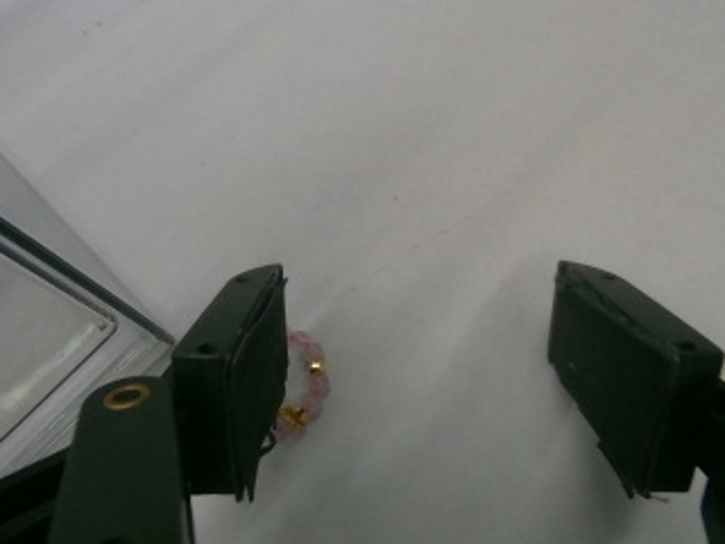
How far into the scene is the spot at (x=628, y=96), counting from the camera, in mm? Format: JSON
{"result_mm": 136}

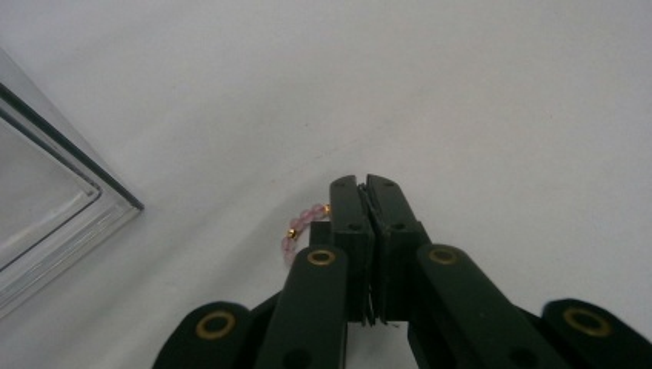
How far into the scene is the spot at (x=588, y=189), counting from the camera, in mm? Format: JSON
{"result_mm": 124}

